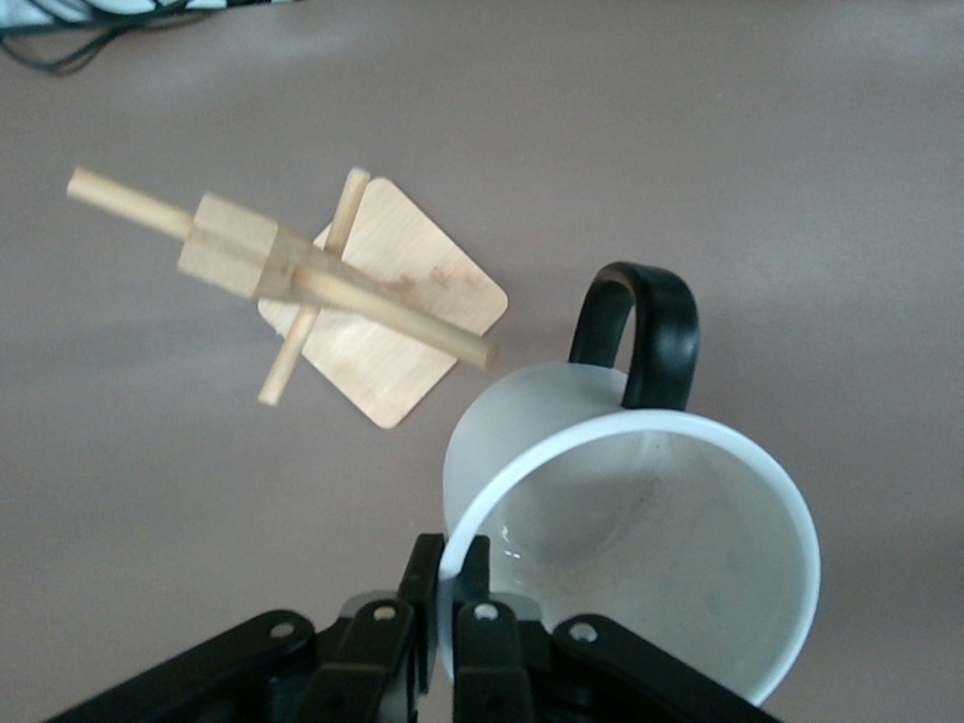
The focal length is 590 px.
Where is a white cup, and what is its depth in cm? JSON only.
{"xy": [654, 520], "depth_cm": 20.9}
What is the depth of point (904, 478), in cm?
54.0
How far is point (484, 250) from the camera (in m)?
0.517
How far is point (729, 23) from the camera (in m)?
0.513
